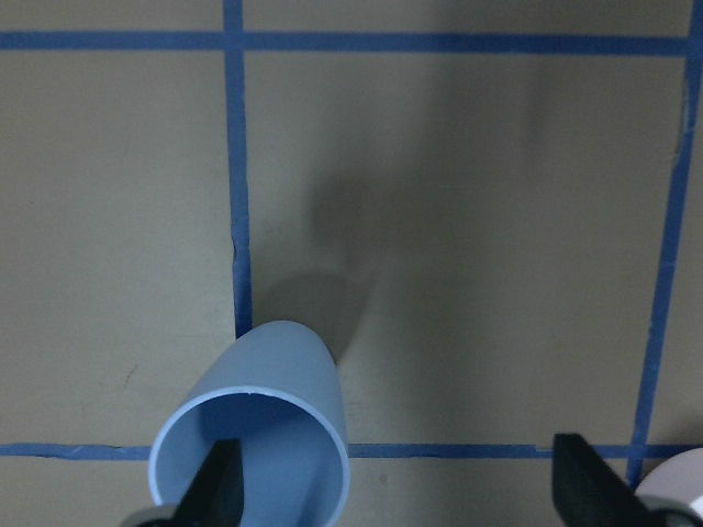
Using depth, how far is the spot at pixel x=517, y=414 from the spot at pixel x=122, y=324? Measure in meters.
Going straight from the spot at pixel x=517, y=414 to the spot at pixel x=122, y=324 covers 0.241 meters.

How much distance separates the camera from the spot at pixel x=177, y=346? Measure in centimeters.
The camera is separated from the spot at pixel x=177, y=346 by 29.8 centimeters.

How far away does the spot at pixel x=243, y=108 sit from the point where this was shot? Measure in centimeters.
Along the camera's viewing axis, the spot at pixel x=243, y=108 is 26.6 centimeters out.

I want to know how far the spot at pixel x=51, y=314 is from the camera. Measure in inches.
The distance from the camera to the spot at pixel x=51, y=314 is 11.5 inches.

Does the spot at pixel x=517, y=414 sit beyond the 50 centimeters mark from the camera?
no

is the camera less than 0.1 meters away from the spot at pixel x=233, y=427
no

